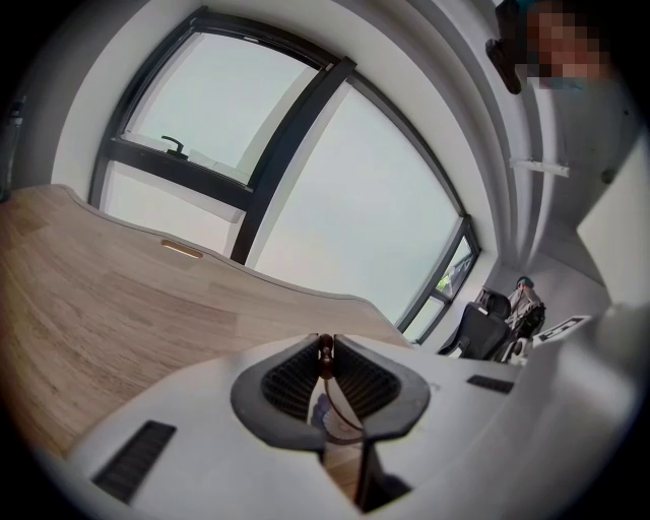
distance to the spot at pixel (423, 288) minus distance to the spot at pixel (439, 205)	0.307 meters
the spot at pixel (317, 174)–the spot at pixel (423, 288) distance	1.444 meters
the spot at pixel (317, 174) camera depth	0.725 meters
depth at the spot at pixel (212, 216)	0.615 meters
camera range to the spot at pixel (442, 212)	1.137 meters
the spot at pixel (278, 234) / the spot at pixel (442, 212) distance	1.362 meters
depth at the spot at pixel (278, 234)	0.779 meters
